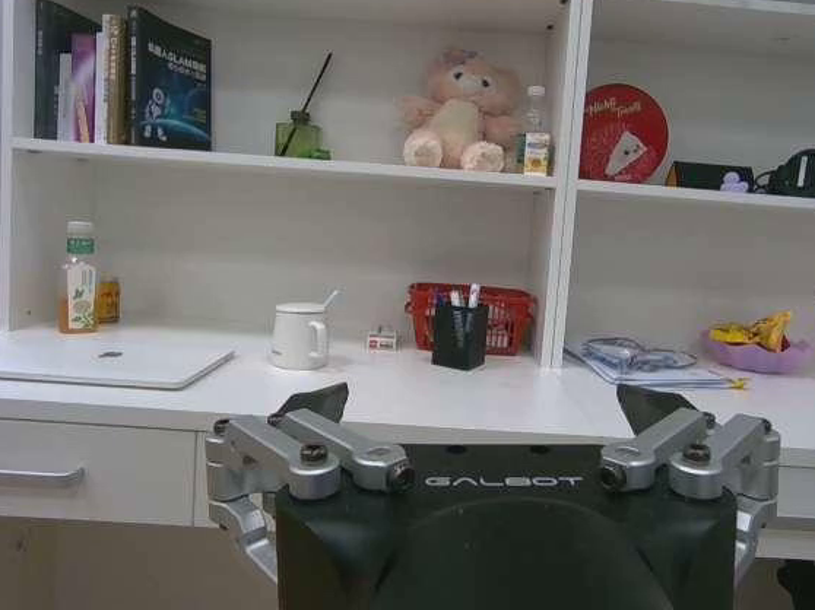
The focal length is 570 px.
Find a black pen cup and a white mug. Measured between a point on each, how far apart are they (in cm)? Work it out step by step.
Black pen cup: pixel (460, 333), depth ~ 98.3 cm
White mug: pixel (300, 336), depth ~ 90.4 cm
Gap in the image plane ~ 25.5 cm
Depth gap = 98.3 - 90.4 = 7.9 cm
Straight-line distance = sqrt(gap in the image plane**2 + depth gap**2) = sqrt(25.5**2 + 7.9**2) = 26.7 cm
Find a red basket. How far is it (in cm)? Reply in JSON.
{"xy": [500, 320], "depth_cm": 110.4}
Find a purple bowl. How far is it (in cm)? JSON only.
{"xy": [754, 349], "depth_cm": 109.2}
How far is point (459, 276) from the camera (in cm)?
127.1
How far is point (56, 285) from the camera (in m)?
1.138
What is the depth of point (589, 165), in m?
1.145
